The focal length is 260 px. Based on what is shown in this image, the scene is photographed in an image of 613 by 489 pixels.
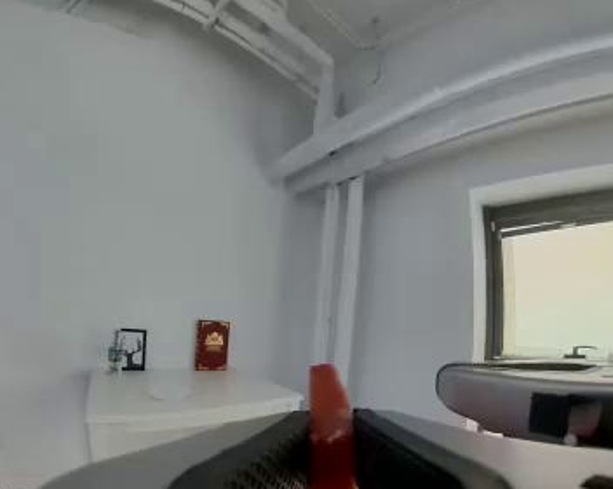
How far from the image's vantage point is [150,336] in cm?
113.7

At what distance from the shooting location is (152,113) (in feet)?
4.183

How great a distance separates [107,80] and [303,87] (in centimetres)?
120.8

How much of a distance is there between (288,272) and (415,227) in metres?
0.848

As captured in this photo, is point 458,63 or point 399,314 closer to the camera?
point 458,63

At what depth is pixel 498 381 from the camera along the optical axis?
0.315 feet

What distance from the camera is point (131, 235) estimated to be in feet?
3.794

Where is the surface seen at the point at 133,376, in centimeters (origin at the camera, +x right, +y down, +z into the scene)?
(-76.1, 55.3, 94.1)

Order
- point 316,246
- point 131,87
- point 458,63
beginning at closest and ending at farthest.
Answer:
point 458,63 → point 131,87 → point 316,246

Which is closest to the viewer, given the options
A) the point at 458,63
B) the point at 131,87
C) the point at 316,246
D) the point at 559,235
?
the point at 458,63

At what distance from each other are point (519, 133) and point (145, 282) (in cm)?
195.6

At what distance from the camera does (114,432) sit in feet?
1.776

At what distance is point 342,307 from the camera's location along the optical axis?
1349 millimetres

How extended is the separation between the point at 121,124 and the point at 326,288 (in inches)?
55.53

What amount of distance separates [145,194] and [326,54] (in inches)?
52.28

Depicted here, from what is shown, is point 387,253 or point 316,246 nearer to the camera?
point 387,253

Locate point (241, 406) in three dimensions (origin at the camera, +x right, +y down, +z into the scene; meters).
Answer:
(-0.236, 0.560, 0.802)

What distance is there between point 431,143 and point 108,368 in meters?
1.745

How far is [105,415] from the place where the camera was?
0.545m

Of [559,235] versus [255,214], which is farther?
[255,214]

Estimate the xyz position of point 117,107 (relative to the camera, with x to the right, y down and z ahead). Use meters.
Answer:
(-0.980, -0.735, 1.155)

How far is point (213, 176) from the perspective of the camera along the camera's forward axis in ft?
4.843

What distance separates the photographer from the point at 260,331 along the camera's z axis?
152.7 centimetres
